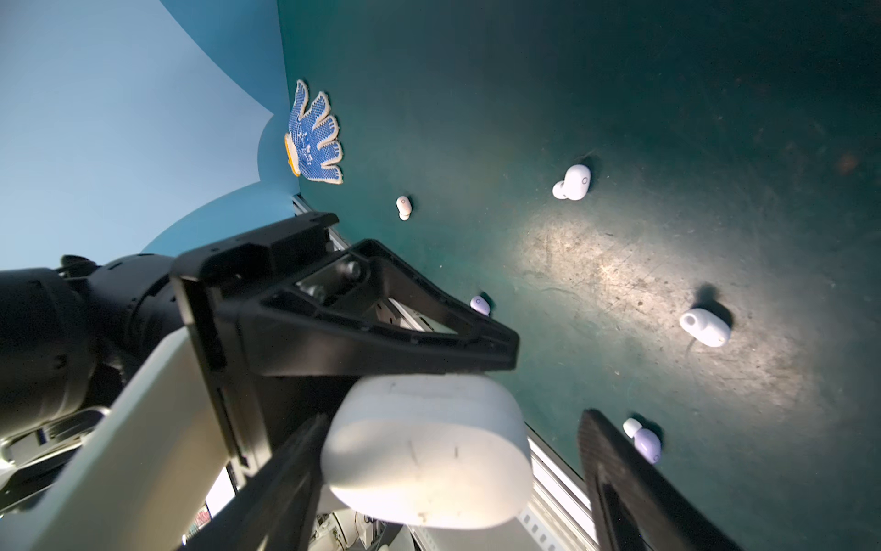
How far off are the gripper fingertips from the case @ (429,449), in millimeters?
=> 14 mm
